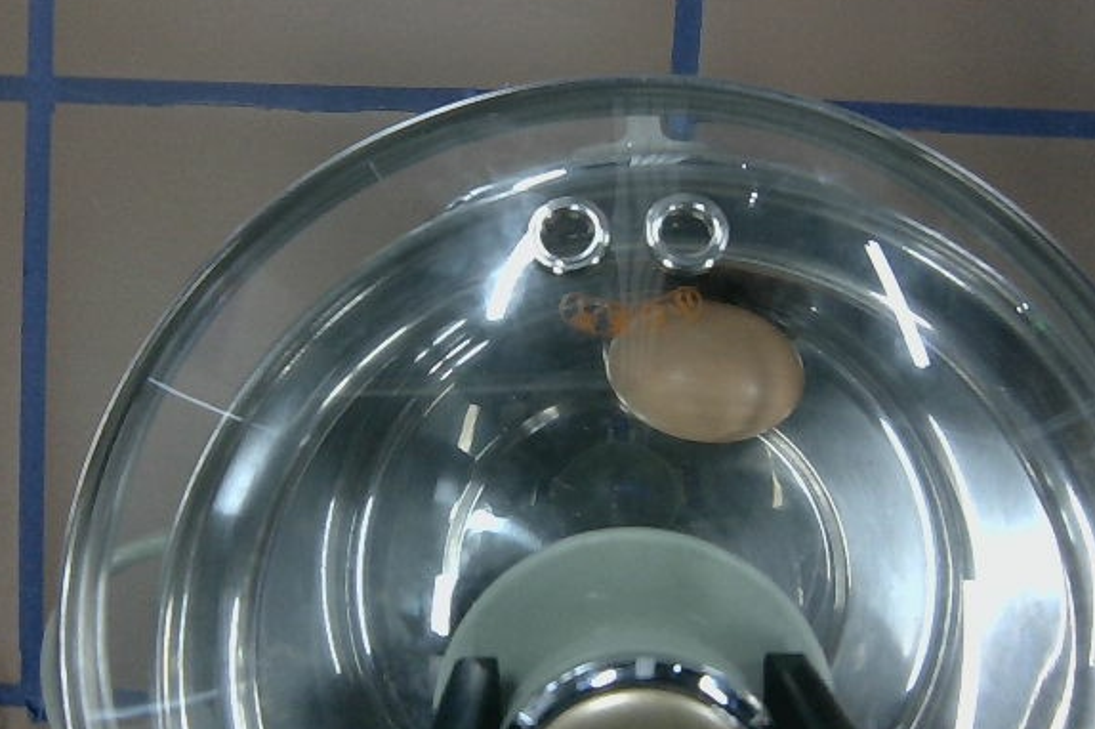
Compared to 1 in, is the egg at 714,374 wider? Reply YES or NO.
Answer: YES
